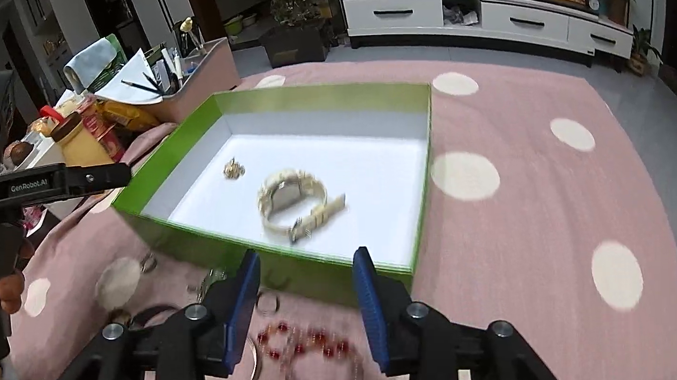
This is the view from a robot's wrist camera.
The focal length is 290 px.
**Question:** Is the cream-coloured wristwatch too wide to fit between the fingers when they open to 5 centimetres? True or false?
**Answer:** True.

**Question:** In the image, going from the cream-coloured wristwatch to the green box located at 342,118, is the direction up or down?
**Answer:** Up.

